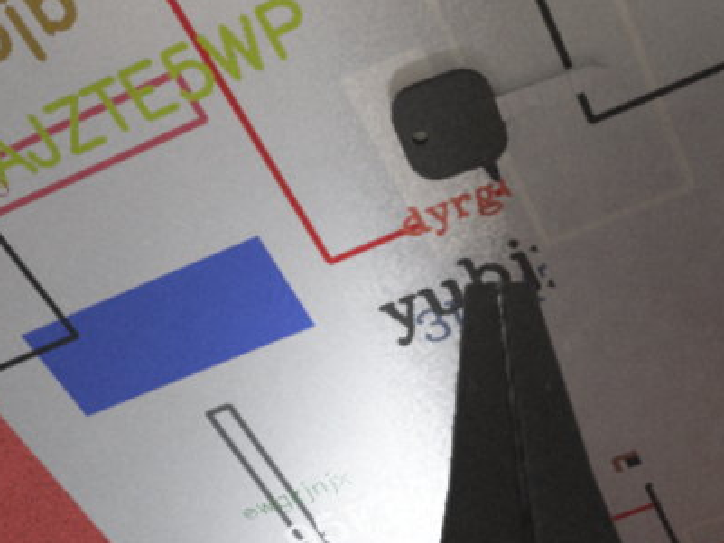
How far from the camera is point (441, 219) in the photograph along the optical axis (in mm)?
285

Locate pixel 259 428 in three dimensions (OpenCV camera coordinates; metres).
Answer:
(-0.032, 0.048, 0.328)

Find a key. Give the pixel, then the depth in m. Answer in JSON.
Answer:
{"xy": [472, 116], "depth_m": 0.265}

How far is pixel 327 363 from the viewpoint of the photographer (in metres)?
0.313

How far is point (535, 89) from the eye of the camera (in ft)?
0.854

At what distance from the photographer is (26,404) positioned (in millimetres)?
327

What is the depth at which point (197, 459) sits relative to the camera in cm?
33.6

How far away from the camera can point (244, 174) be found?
0.281 m

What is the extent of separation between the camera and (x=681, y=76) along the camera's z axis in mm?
259

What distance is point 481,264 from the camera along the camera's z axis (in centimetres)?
29.2
